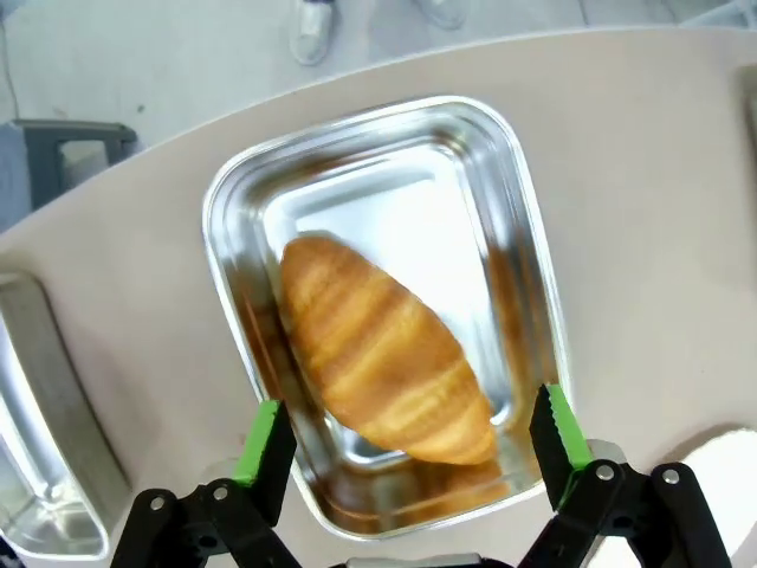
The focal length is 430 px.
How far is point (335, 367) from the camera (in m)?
0.181
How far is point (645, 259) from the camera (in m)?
0.221
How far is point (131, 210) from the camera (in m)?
0.203
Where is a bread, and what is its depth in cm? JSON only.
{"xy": [390, 372], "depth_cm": 17.9}
